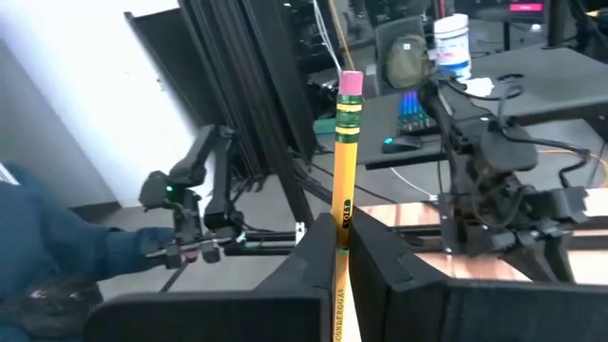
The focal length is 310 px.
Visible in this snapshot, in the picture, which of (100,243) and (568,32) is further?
(568,32)

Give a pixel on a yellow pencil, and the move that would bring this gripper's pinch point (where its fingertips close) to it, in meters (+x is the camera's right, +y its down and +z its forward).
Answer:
(344, 180), offset (0.000, -0.015, -0.015)

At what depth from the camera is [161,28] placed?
2.802 meters

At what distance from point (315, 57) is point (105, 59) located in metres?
2.114

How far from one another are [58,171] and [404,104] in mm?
3677

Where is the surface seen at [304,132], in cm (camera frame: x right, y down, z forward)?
(-7.0, -42.0, 338.6)

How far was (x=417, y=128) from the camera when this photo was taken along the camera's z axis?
102.3 cm

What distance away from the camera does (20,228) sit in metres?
0.456

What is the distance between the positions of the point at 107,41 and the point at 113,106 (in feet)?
1.994

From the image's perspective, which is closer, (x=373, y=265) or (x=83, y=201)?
(x=373, y=265)

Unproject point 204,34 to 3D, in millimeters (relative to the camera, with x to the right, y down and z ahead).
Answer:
(-937, -1199, 2684)

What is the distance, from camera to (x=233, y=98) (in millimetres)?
2930

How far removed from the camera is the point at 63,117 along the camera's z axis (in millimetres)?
3082

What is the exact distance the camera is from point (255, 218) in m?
2.726

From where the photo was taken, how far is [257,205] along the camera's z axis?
9.534 feet

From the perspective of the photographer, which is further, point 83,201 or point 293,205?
point 83,201

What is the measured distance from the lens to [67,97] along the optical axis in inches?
116.01

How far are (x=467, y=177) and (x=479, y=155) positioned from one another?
0.090 m
